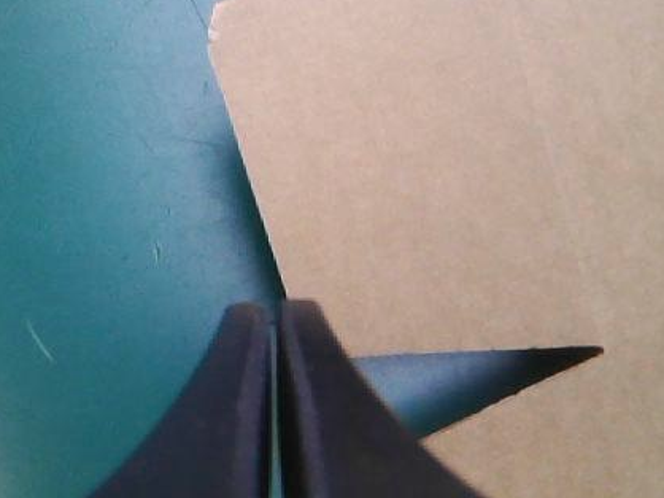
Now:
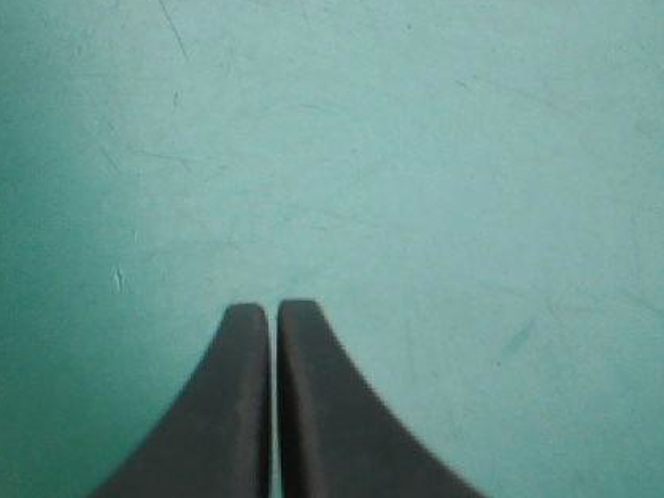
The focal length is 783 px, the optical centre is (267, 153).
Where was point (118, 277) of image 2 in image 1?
[155, 251]
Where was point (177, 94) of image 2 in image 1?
[205, 84]
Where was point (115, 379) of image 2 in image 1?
[154, 341]
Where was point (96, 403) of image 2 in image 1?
[138, 361]
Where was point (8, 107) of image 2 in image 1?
[53, 97]
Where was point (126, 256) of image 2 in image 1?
[162, 233]
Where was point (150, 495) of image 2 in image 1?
on the gripper
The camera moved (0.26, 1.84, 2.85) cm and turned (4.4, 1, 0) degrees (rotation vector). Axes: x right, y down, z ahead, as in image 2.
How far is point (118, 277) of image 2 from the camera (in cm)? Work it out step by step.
Match in image 1: (155, 251)
Lens distortion: small
Corrected for the turn = (155, 251) rotated by (-4.4, -1, 0) degrees = (139, 313)
Parallax in y = 313 − 277 = 36 px
Pixels from centre = 313 − 153 = 160 px
Depth = (focal length × move down − pixels from centre × move ahead) / parallax = (783 × 1.84 − 160 × 2.85) / 36 = (1440.72 − 456) / 36 = 984.72 / 36 = 27.4 cm
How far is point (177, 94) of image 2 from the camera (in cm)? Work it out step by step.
Match in image 1: (205, 84)
Lens distortion: small
Corrected for the turn = (205, 84) rotated by (-4.4, -1, 0) degrees = (191, 144)
Parallax in y = 144 − 94 = 50 px
Pixels from centre = 144 − 153 = -9 px
Depth = (focal length × move down − pixels from centre × move ahead) / parallax = (783 × 1.84 − (-9) × 2.85) / 50 = (1440.72 − (-25.65)) / 50 = 1466.37 / 50 = 29.3 cm
